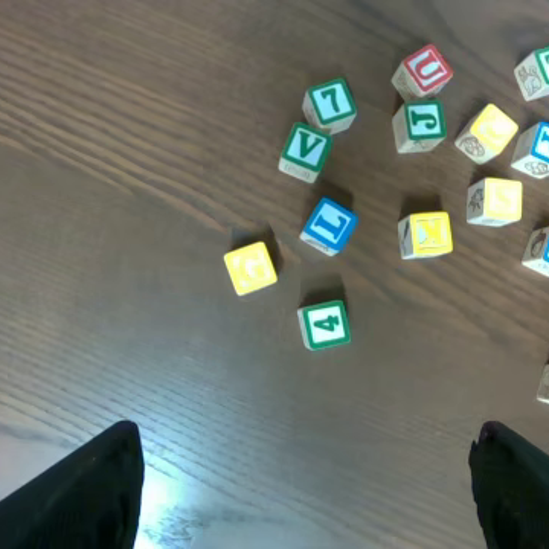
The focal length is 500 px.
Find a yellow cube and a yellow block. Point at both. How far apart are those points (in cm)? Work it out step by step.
Yellow cube: pixel (247, 260), depth: about 34.7 cm
Yellow block: pixel (494, 128), depth: about 37.8 cm
Gap across the image: about 21.1 cm
Depth gap = 37.8 - 34.7 = 3.1 cm
Total distance = sqrt(gap across the image^2 + depth gap^2) = sqrt(21.1^2 + 3.1^2) = 21.3 cm
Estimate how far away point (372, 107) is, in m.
0.399
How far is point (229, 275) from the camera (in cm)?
37.5
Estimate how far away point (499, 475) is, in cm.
8.3
